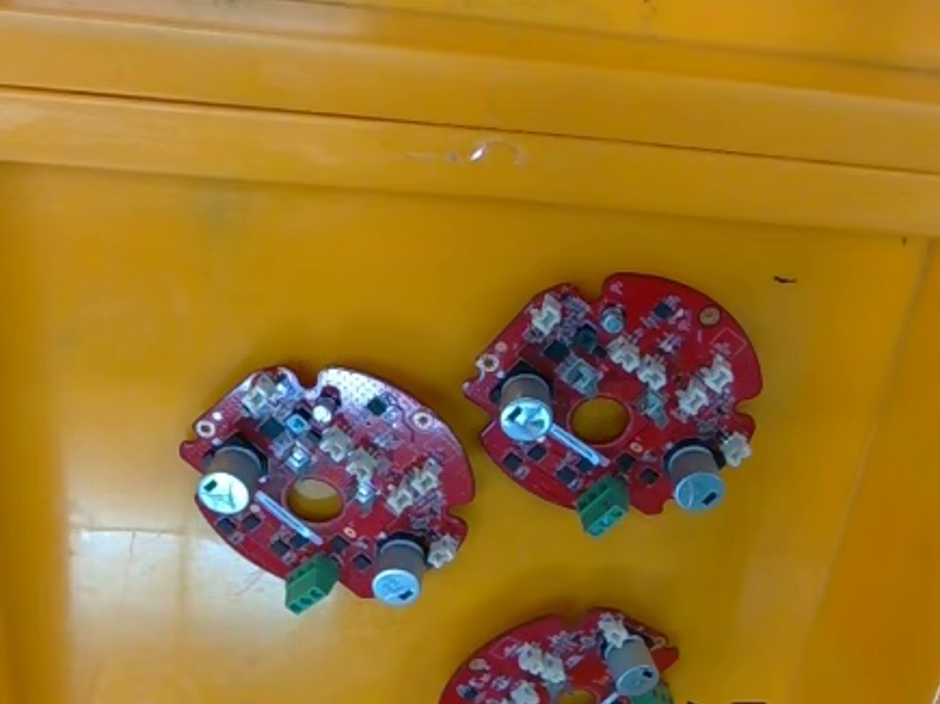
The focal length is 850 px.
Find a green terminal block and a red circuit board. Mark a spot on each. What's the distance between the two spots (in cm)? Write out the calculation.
Green terminal block: at (312, 581), depth ≈ 28.3 cm
Red circuit board: at (377, 437), depth ≈ 26.8 cm
Difference in the image plane ≈ 5.6 cm
Depth difference = 28.3 − 26.8 = 1.5 cm
Straight-line distance = √(difference in the image plane² + depth difference²) = √(5.6² + 1.5²) = 5.8 cm
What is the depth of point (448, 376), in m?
0.275
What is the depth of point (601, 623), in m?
0.304
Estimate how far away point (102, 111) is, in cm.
17.4
